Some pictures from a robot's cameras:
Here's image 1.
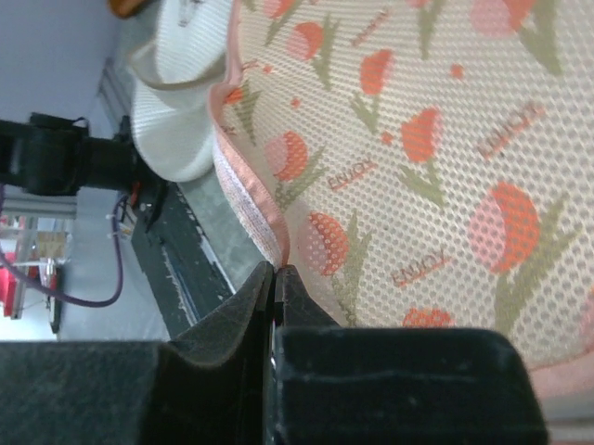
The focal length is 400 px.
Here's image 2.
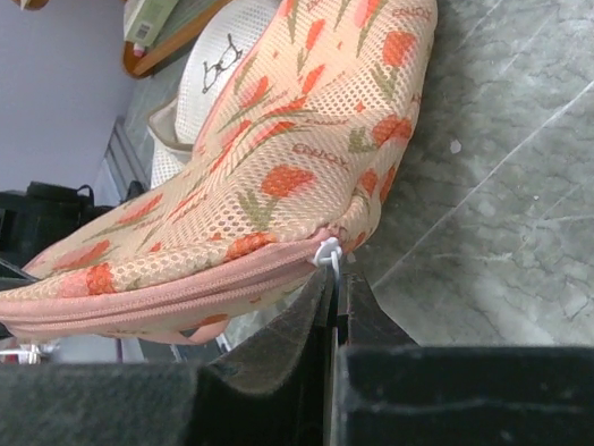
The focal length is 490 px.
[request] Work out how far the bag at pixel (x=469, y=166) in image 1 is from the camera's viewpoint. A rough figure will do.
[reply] Approximately 17 cm.
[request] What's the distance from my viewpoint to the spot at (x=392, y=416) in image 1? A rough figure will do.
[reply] Approximately 3 cm.
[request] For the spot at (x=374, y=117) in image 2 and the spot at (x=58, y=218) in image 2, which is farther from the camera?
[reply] The spot at (x=58, y=218) in image 2.
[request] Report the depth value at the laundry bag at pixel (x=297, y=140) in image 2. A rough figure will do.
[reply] Approximately 20 cm.
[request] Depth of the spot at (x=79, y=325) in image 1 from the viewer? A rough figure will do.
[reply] Approximately 71 cm.
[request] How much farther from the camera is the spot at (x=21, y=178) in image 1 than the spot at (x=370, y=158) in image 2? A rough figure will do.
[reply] 20 cm.
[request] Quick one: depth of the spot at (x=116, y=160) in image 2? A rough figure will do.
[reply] Approximately 79 cm.
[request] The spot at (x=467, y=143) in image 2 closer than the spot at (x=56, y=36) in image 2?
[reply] Yes.
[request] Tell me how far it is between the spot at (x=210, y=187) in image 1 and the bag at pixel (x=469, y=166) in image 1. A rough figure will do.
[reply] Approximately 26 cm.
